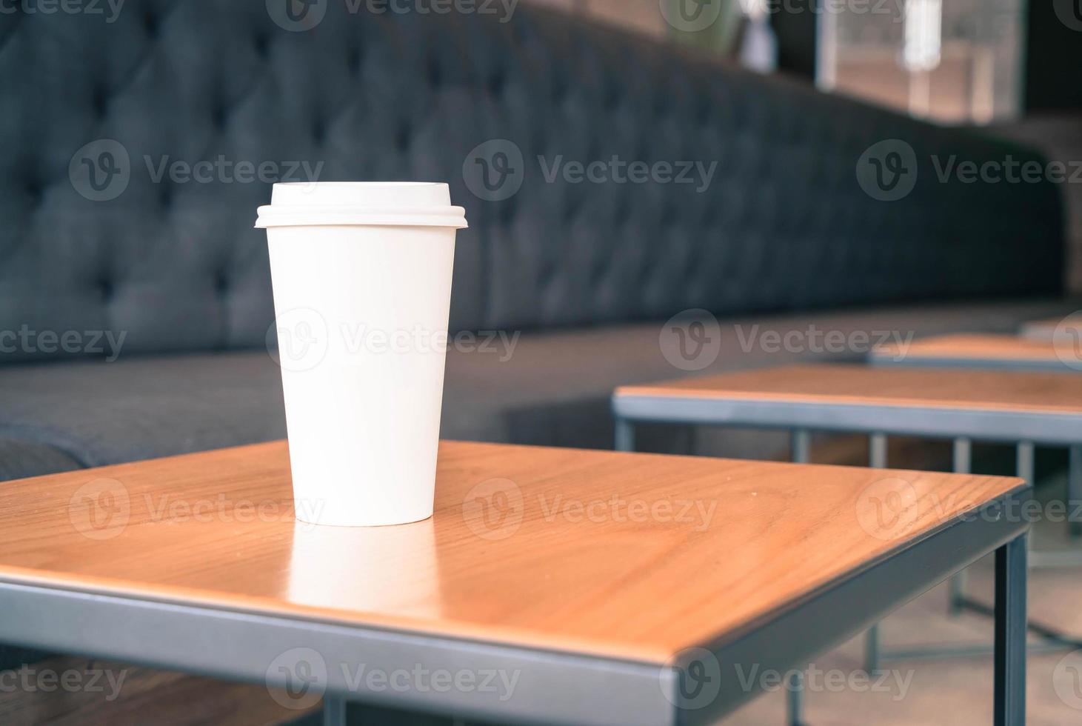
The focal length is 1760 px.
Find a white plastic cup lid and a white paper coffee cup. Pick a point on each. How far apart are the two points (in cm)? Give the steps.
White plastic cup lid: pixel (361, 204), depth ≈ 76.6 cm
White paper coffee cup: pixel (363, 341), depth ≈ 77.5 cm
Gap in the image plane ≈ 6.0 cm
Depth gap = 77.5 - 76.6 = 0.9 cm
Distance = sqrt(gap in the image plane^2 + depth gap^2) = sqrt(6.0^2 + 0.9^2) = 6.1 cm
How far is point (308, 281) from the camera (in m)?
0.773
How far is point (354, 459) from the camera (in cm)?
77.7
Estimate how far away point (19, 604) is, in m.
0.723
